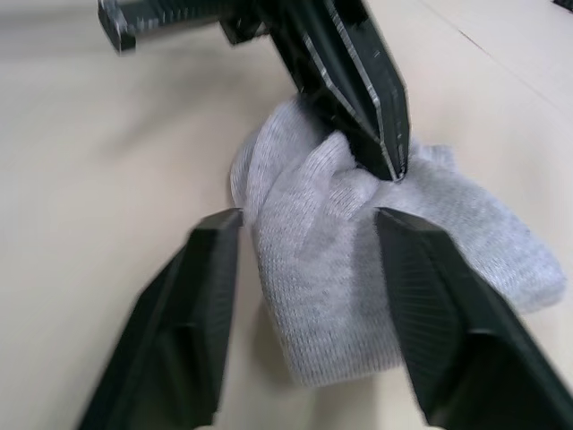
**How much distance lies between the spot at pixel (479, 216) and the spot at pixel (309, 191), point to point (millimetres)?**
59 mm

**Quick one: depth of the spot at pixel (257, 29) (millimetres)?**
125 mm

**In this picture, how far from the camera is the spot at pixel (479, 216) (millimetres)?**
116 mm

